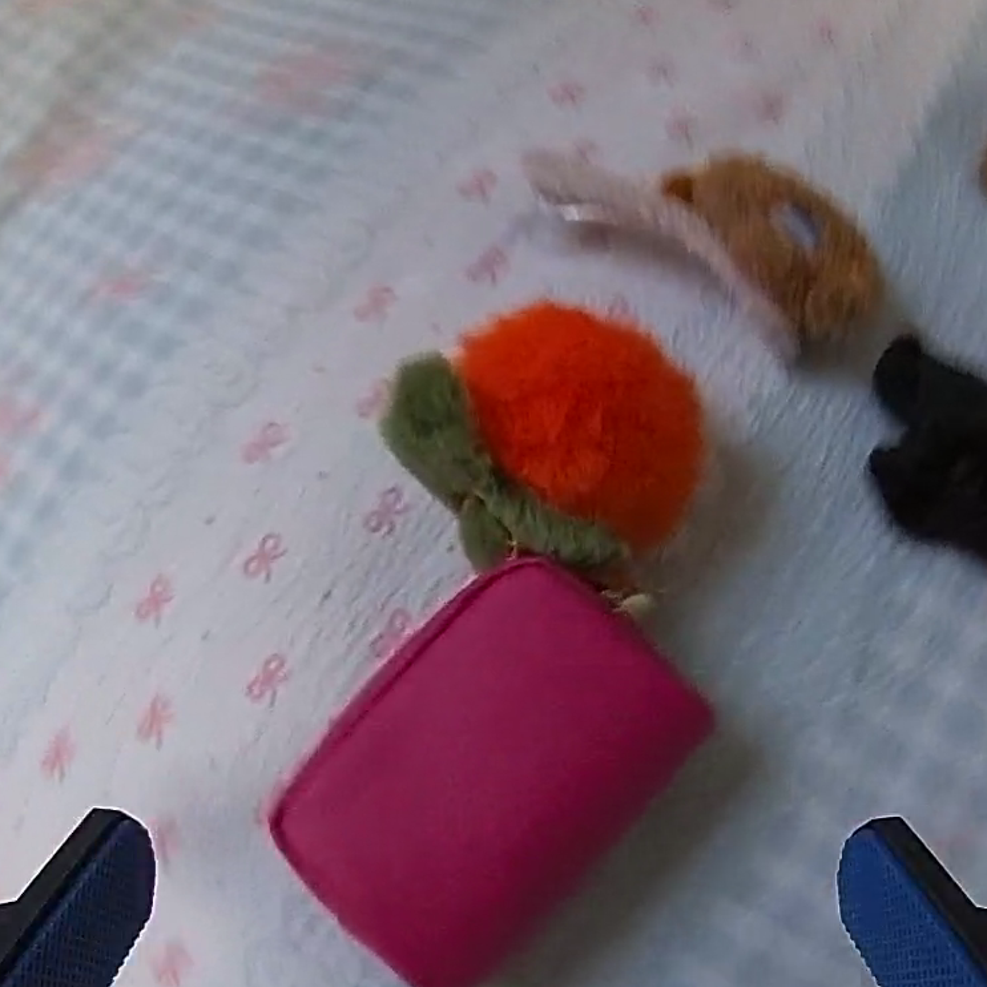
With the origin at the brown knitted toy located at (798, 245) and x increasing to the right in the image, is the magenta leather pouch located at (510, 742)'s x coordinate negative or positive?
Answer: Negative.
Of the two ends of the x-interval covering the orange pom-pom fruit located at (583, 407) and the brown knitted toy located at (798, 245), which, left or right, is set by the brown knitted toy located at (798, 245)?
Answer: Right.
